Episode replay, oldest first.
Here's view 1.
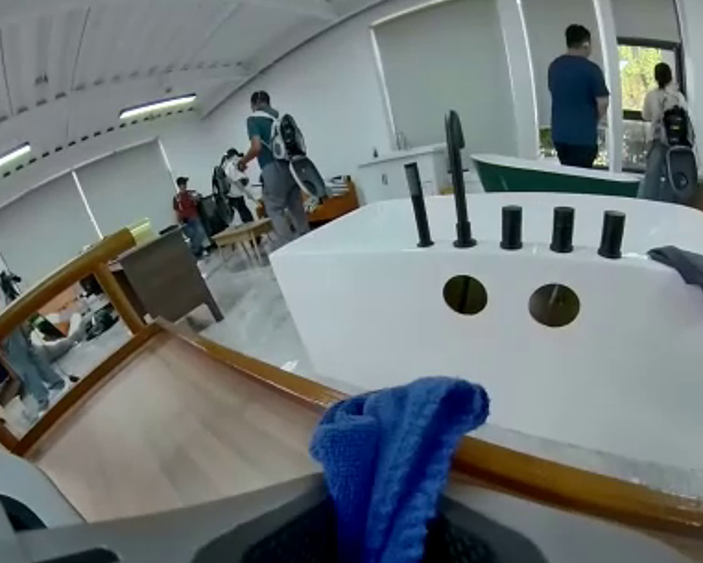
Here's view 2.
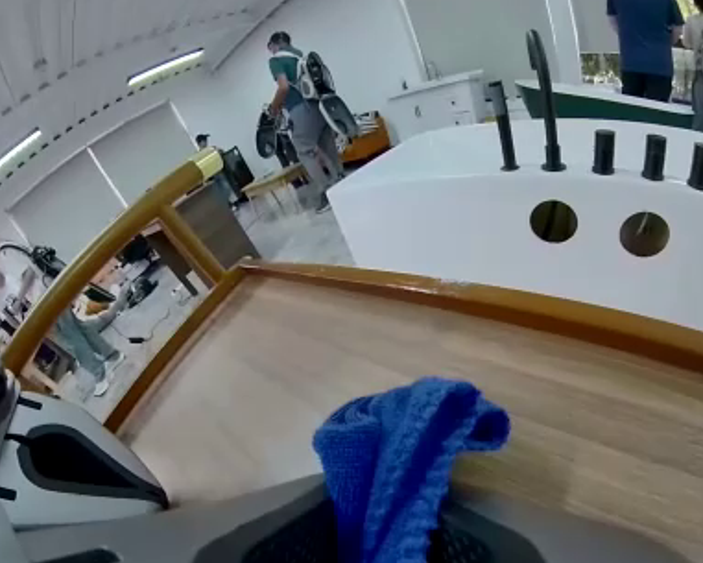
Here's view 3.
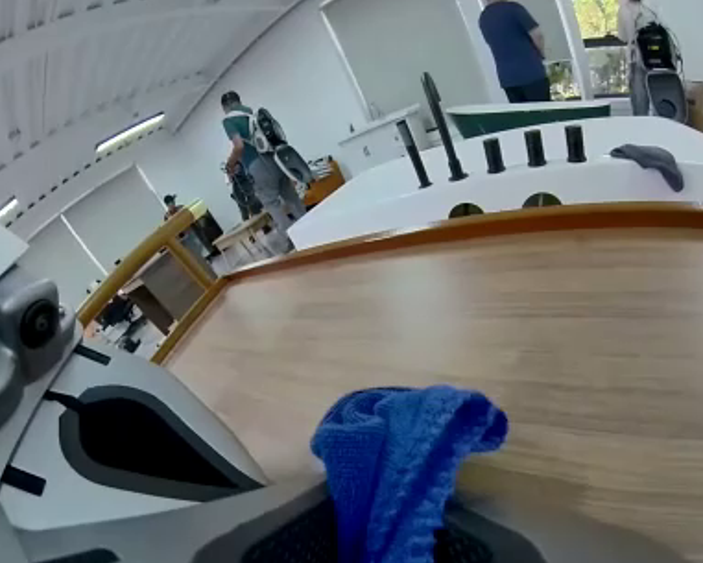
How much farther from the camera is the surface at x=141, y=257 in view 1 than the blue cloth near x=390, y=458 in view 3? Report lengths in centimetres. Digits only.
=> 158.4
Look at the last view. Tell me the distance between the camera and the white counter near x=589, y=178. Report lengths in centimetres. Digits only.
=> 53.2
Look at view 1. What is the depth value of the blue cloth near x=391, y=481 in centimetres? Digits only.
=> 6.2
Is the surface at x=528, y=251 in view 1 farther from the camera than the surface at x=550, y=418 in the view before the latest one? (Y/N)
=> Y
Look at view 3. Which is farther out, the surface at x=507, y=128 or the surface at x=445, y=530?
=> surface at x=507, y=128
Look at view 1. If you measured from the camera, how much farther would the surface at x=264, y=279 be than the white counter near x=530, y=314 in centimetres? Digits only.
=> 216.6
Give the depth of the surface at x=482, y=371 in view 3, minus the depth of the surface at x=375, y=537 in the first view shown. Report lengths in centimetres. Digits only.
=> 6.4
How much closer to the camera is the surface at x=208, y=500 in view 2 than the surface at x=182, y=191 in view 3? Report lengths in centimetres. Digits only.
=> 553.3
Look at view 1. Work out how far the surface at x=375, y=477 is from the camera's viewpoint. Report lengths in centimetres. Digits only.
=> 6.8
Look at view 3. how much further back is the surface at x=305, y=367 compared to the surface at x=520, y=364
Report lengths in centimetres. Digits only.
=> 7.9
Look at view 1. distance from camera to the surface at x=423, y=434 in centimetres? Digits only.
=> 6.8
